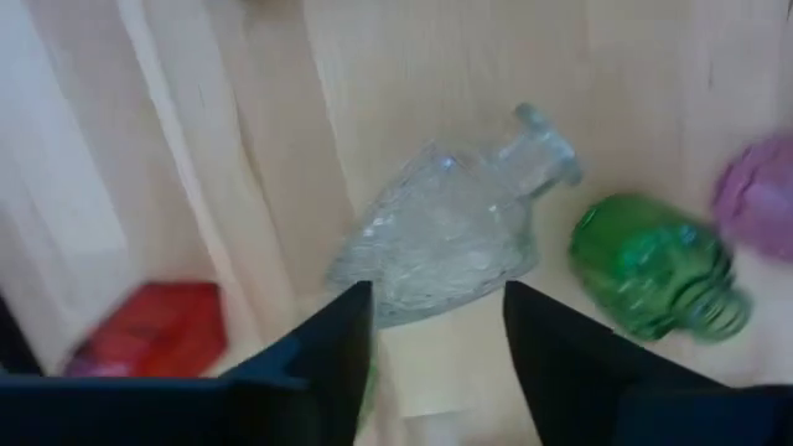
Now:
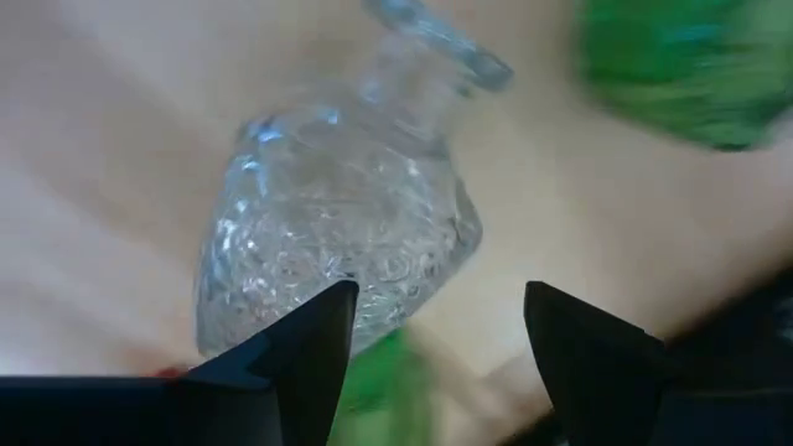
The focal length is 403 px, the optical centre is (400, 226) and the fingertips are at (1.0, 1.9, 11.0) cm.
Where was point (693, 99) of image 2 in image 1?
[623, 296]
